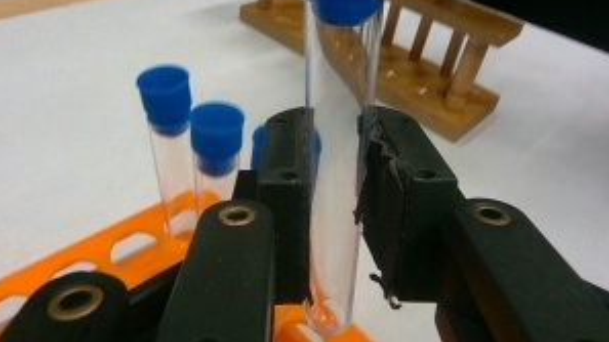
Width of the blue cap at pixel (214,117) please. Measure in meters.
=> About 0.014 m.
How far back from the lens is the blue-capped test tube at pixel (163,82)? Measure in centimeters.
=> Looks like 14.0 cm.
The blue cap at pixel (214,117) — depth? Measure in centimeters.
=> Depth: 13.2 cm.
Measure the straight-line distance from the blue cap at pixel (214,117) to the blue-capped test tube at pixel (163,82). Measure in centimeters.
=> Straight line: 2.2 cm.
